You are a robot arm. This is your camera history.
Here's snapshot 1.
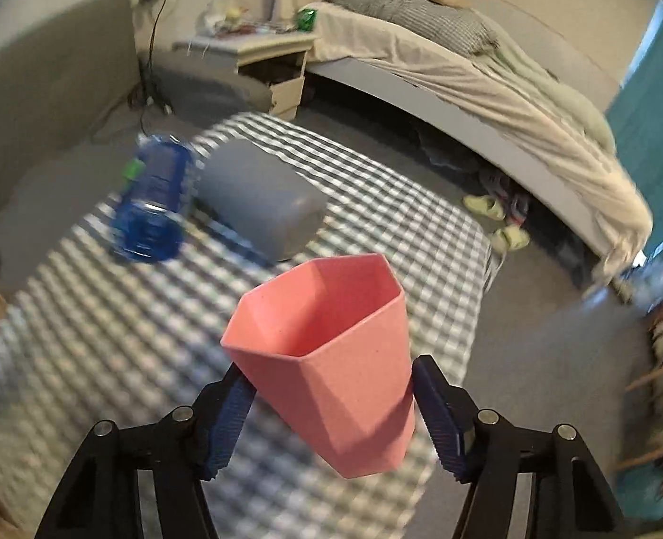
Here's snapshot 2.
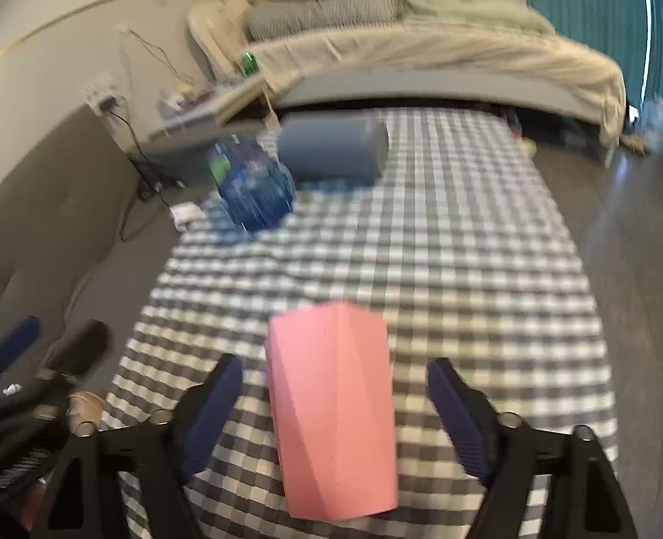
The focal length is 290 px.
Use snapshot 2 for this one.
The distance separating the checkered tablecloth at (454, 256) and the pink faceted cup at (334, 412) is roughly 15.7 centimeters.
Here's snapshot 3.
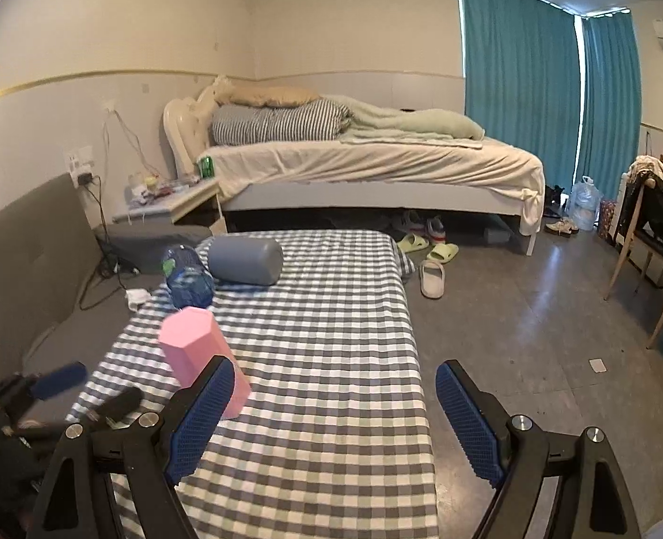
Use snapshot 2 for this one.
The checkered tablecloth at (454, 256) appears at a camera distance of 21.2 centimeters.
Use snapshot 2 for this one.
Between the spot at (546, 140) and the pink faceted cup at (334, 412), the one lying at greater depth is the spot at (546, 140).
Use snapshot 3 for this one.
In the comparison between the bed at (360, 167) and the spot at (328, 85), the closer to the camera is the bed at (360, 167).
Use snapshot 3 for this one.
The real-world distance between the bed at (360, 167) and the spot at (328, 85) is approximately 164.3 centimeters.
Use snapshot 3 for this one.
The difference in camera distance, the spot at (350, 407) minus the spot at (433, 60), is -194.6 centimeters.
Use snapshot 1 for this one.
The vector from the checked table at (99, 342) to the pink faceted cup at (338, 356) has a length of 21.2 centimeters.
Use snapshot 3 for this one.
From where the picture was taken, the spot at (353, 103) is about 178.0 centimeters away.
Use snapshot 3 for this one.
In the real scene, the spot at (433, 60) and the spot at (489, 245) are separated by 199.4 centimeters, point to point.
